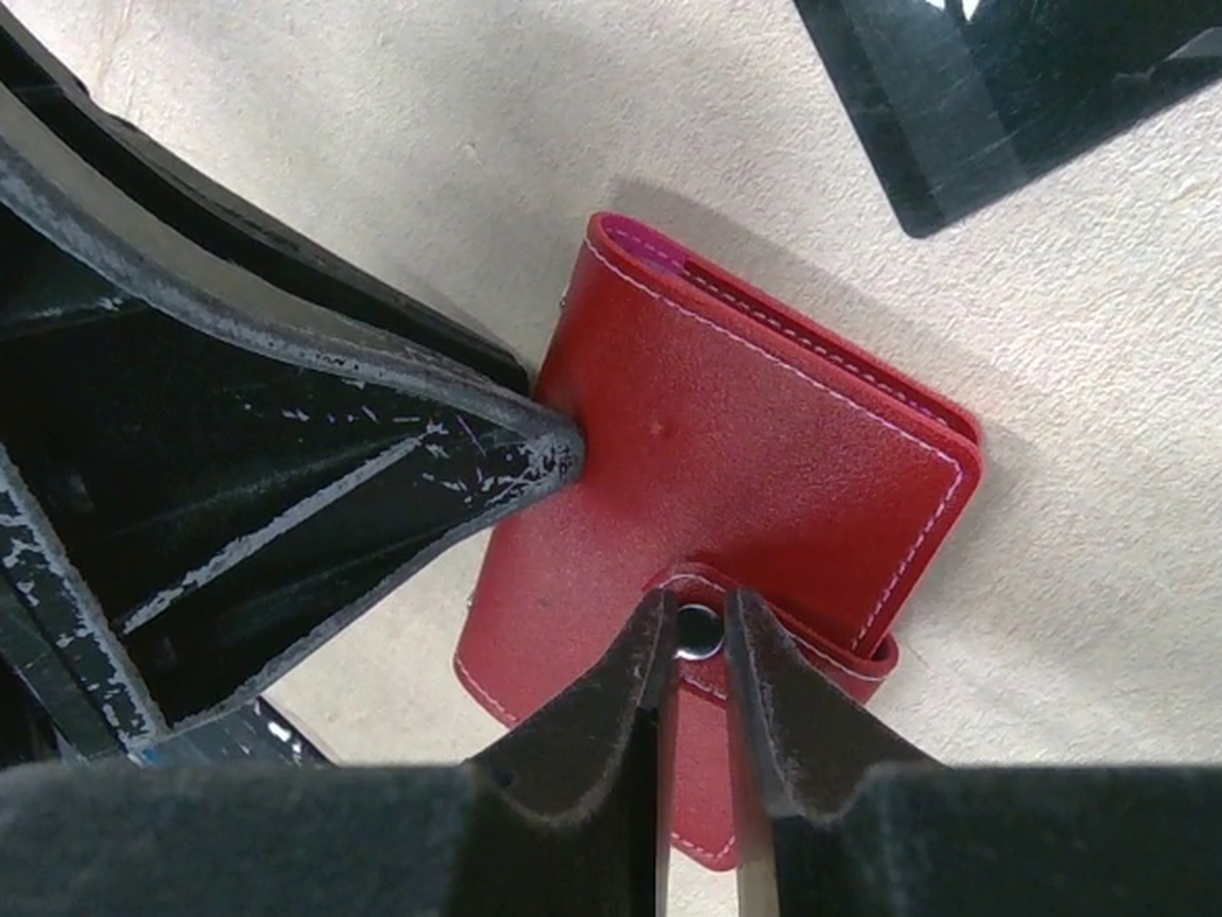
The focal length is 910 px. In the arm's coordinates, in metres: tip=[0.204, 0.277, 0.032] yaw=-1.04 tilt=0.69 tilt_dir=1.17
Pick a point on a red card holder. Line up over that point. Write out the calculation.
Red card holder: at (781, 467)
Spot straight below the gripper: (714, 592)
Gap right in the image ≈ 0.010 m
Gap up in the image ≈ 0.022 m
Image right, in the arm's axes = (cos(yaw), sin(yaw)) = (cos(-1.04), sin(-1.04)) = (0.506, -0.862)
Image up, in the arm's axes = (-sin(yaw), cos(yaw)) = (0.862, 0.506)
Move = gap right × image right + gap up × image up = 0.010 × (0.506, -0.862) + 0.022 × (0.862, 0.506) = (0.024, 0.003) m
Target = tip + move = (0.204, 0.277) + (0.024, 0.003) = (0.228, 0.280) m
Distance to move = √(0.024² + 0.003²) = 0.024 m
Lined up before moving (within 0.02 m)? 0.024 ≥ 0.02, so no
